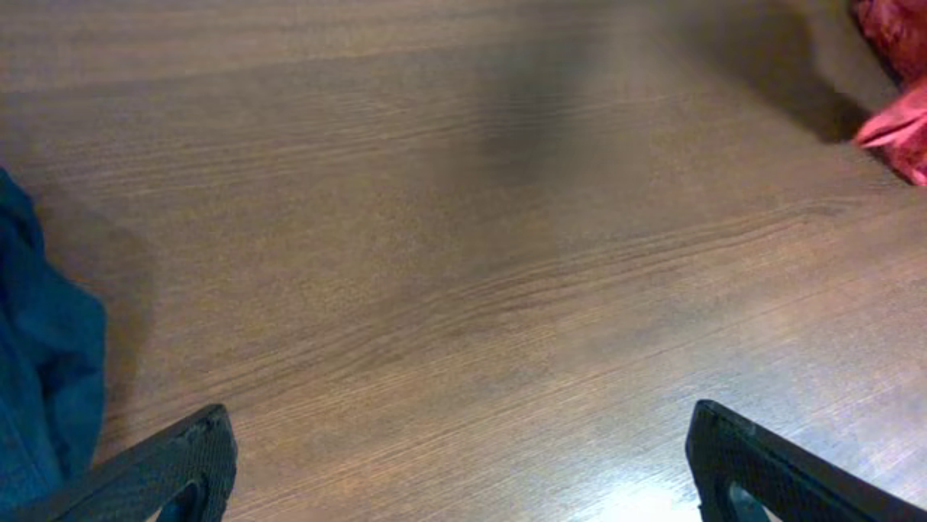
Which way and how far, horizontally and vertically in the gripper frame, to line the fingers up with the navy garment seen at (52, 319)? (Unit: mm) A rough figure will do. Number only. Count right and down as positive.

[-243, 79]

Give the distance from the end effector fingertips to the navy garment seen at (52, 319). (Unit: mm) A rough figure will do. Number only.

301

